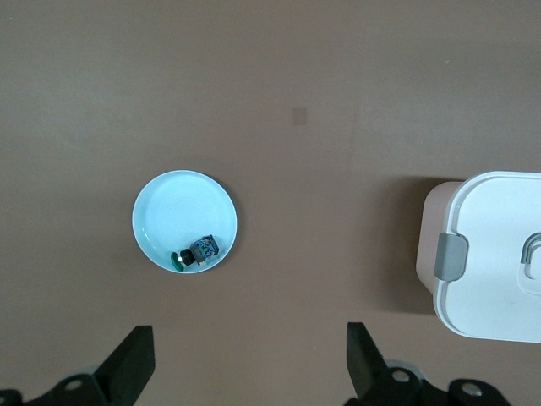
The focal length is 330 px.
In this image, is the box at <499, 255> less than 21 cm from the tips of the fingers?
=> no
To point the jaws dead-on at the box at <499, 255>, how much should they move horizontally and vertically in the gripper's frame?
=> right: 31.6 cm; down: 2.7 cm
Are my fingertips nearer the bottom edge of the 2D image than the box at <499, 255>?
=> yes
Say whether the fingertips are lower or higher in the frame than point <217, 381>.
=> higher
